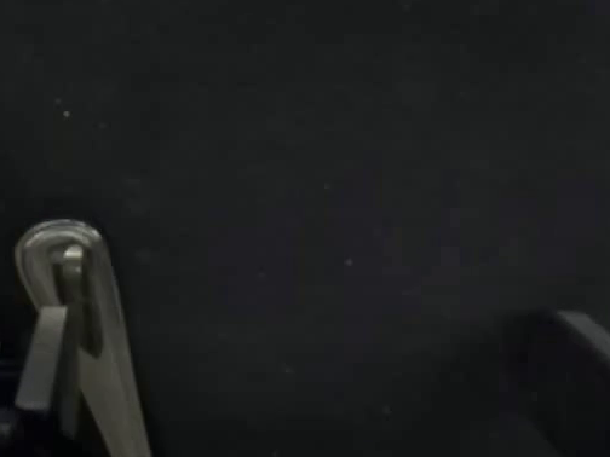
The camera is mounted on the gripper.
Query: Need depth of the point at (104, 291) from the camera. (Unit: cm) Number only.
Result: 15.9
Query: Need depth of the point at (38, 250) from the camera. (Unit: cm) Number only.
Result: 15.5
Query: Need depth of the point at (217, 300) from the camera. (Unit: cm) Number only.
Result: 16.3
Query: Need depth of the point at (435, 140) from the camera. (Unit: cm) Number only.
Result: 15.7
Query: Need depth of the point at (317, 441) from the camera. (Unit: cm) Number only.
Result: 17.4
Query: Need depth of the point at (197, 113) from the camera. (Unit: cm) Number only.
Result: 15.2
Query: How far do you reckon the point at (38, 250) is from the point at (241, 439) in cm? Number only.
Result: 5.8
